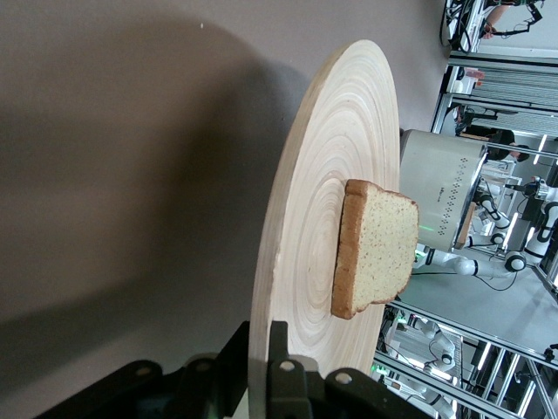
Looking through the camera, the bread at [374, 248] is about 28.6 cm away.
A straight line from the plate at [305, 228] to point [388, 257] would be 13.9 cm long.
The straight-line distance between point [432, 68] and the bread at [374, 248] is 84.0 cm.
Comparing the plate at [305, 228] with point [388, 257], the object at greater depth is point [388, 257].
Point [15, 121] has a depth from the camera of 11.9 cm.
Between point [323, 73] and point [432, 68], the lens is nearest to point [323, 73].
Going straight from point [323, 73] to point [15, 121] covers 12.6 cm.
